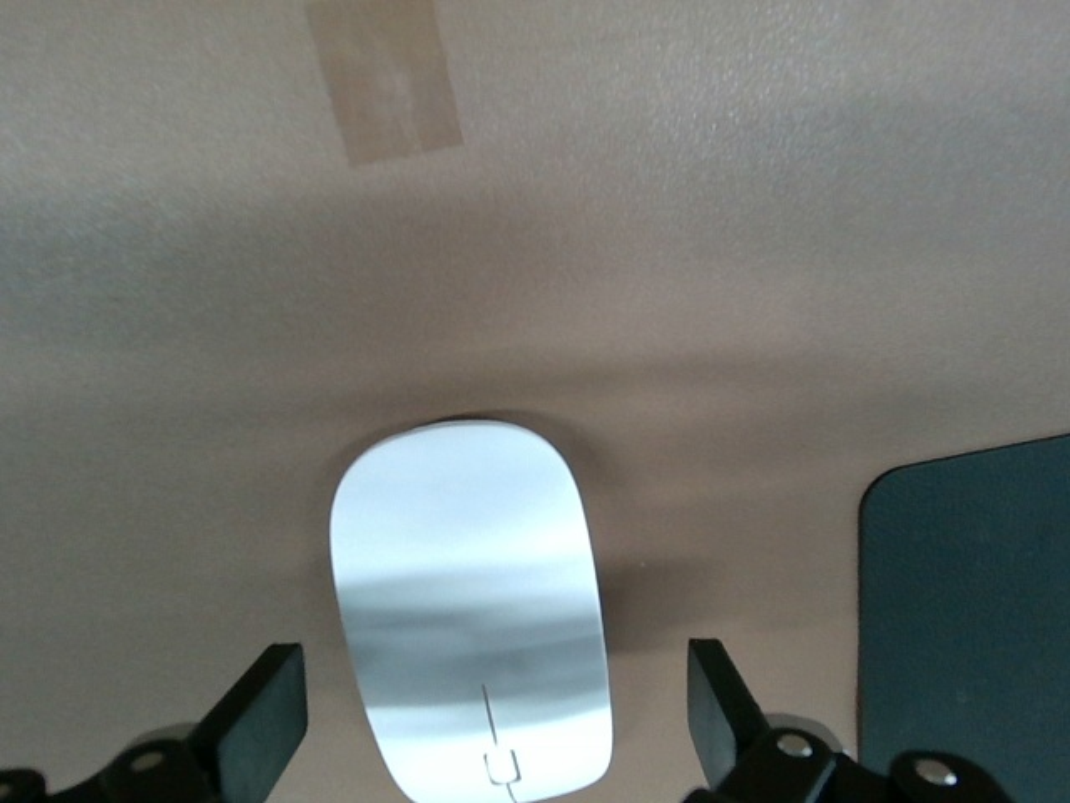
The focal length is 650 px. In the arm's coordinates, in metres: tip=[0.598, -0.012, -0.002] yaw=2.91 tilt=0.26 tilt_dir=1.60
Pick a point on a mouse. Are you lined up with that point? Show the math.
Mouse: pixel (472, 586)
Where the gripper would land: (499, 653)
Offset right in the picture ≈ -0.006 m
Offset up in the picture ≈ 0.025 m
Picture right, in the arm's axes = (cos(yaw), sin(yaw)) = (cos(2.91), sin(2.91)) = (-0.973, 0.230)
Picture up, in the arm's axes = (-sin(yaw), cos(yaw)) = (-0.230, -0.973)
Move = offset right × picture right + offset up × picture up = -0.006 × (-0.973, 0.230) + 0.025 × (-0.230, -0.973) = (0.000, -0.026) m
Goal = tip + move = (0.598, -0.012) + (0.000, -0.026) = (0.598, -0.038) m
Distance to move = √(0.000² + (-0.026)²) = 0.026 m
Lined up (within 0.02 m)? 0.026 ≥ 0.02, so no
